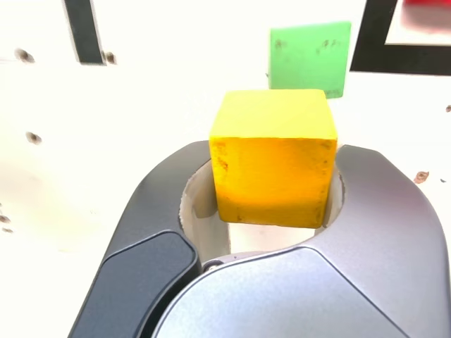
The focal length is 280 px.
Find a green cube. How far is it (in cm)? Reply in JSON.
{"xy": [309, 59], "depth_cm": 14.4}
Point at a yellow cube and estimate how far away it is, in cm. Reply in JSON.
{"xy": [275, 182], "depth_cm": 9.0}
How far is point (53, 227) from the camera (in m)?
0.283
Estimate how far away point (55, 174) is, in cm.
24.9
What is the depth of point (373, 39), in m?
0.172
